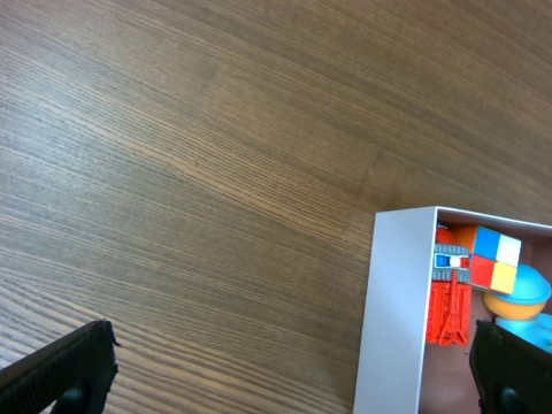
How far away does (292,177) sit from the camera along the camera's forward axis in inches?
12.99

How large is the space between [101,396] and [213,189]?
0.761 feet

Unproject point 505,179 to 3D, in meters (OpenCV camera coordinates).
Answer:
(0.242, -0.028, 0.379)

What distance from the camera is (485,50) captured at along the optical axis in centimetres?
38.6

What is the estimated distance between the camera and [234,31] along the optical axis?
330 mm

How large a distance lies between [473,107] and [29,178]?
1.340ft

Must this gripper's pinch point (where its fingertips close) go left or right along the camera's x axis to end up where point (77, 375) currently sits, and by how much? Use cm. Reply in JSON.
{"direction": "left", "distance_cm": 4.6}

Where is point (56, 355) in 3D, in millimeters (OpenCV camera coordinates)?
(-43, 30, 76)

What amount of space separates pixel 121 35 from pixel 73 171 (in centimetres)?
11.8

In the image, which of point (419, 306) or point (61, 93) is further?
point (61, 93)

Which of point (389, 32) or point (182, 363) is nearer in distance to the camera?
point (182, 363)

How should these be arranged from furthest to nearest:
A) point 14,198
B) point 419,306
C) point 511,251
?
point 511,251, point 14,198, point 419,306

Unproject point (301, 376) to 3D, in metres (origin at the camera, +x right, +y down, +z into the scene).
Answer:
(0.023, 0.146, 0.318)

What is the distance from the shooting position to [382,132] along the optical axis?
1.156 ft

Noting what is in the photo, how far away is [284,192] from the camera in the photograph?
0.327 m

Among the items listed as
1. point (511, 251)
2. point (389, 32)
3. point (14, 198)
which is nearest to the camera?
point (14, 198)

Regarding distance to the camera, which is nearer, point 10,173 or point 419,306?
point 419,306

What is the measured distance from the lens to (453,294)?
11.13 inches

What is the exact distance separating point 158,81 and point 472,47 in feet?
1.048

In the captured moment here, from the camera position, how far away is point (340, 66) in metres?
0.349

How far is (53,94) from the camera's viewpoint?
0.295m

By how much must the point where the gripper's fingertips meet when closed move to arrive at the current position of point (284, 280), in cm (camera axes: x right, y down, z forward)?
(0.4, 2.9, 22.6)

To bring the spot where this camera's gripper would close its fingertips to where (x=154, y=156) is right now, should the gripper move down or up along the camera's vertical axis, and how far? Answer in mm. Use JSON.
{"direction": "up", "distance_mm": 74}

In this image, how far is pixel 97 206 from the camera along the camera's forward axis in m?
0.295

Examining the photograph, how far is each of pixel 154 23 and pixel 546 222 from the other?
0.436 m

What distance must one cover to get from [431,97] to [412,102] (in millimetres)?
24

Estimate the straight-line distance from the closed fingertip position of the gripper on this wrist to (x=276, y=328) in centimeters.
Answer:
23.2
